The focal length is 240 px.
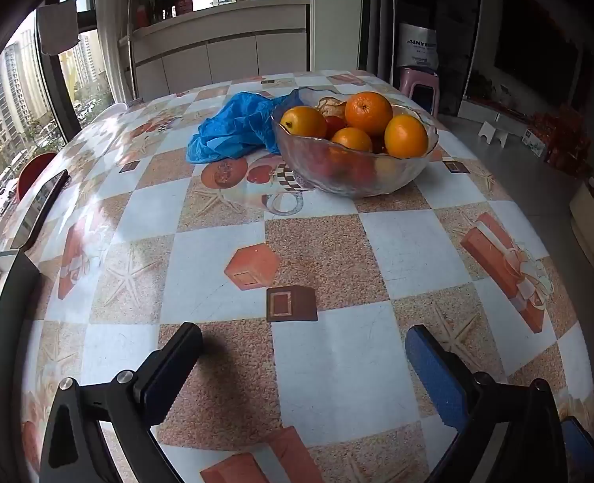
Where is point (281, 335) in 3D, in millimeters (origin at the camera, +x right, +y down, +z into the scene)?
(-8, 46, 113)

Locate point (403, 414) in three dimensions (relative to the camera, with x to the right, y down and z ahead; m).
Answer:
(0.049, 0.080, 0.084)

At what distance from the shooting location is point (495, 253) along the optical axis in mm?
136

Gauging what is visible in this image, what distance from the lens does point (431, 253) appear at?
14.2cm

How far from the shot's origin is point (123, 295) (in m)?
0.126

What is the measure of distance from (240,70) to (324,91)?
1.371 meters

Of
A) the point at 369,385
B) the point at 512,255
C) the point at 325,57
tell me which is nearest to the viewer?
the point at 369,385

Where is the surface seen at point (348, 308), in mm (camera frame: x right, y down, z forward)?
(27, 34, 122)

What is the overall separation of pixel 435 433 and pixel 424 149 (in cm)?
17.4

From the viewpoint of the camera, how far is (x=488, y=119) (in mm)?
1569

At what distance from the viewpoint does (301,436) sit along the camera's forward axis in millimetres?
82

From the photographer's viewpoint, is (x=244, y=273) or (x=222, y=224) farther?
(x=222, y=224)

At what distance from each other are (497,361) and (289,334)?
4.83 inches

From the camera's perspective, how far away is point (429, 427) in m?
0.078

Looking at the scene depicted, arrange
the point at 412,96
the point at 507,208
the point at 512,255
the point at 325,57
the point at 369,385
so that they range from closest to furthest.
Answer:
the point at 369,385, the point at 512,255, the point at 507,208, the point at 325,57, the point at 412,96

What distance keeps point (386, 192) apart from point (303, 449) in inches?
6.39

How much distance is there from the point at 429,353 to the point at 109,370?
0.165 m

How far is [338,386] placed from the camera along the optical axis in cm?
9.6

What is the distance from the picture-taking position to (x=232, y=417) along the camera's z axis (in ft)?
0.284

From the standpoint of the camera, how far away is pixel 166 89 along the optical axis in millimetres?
1160

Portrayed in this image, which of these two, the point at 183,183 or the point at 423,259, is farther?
the point at 183,183

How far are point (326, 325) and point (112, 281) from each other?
14.5cm

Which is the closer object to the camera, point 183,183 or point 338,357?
point 338,357
